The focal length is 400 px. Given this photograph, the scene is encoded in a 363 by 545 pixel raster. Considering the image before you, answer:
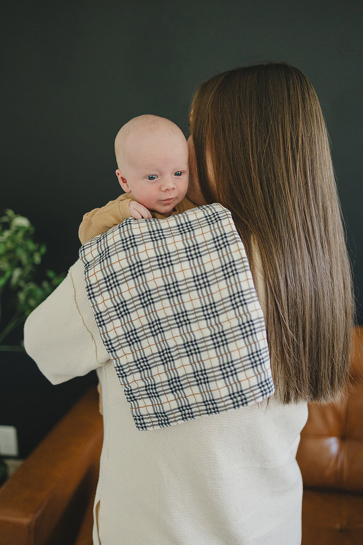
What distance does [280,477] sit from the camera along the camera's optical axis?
0.81 metres

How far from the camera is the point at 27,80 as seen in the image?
1.71 meters

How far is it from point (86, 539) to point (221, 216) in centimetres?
116

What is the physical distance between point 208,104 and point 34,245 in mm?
1021

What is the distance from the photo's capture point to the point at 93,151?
1.72 m

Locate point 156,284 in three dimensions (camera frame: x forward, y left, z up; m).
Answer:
(0.62, 0.04, -0.02)

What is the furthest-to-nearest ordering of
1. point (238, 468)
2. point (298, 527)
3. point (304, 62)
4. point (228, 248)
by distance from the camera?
1. point (304, 62)
2. point (298, 527)
3. point (238, 468)
4. point (228, 248)

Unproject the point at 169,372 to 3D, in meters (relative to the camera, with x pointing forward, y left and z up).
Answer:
(0.64, 0.02, -0.16)

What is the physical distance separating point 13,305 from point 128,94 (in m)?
1.09

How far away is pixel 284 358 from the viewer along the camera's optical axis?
72 centimetres

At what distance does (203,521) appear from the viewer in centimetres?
76

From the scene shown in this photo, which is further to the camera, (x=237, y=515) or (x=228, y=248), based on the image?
(x=237, y=515)

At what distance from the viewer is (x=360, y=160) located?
1.54 meters

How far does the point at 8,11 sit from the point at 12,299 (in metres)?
1.23

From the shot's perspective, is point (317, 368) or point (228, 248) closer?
point (228, 248)

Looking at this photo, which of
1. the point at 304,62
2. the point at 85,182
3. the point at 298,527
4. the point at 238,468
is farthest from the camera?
the point at 85,182

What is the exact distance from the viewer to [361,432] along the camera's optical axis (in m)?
1.41

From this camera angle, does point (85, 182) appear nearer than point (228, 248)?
No

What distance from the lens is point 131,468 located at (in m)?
0.76

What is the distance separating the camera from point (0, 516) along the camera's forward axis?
1.07 m

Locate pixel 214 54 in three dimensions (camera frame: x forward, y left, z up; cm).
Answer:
(154, -13, 83)

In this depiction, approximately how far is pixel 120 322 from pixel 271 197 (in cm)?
33

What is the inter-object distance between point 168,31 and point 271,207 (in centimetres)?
121
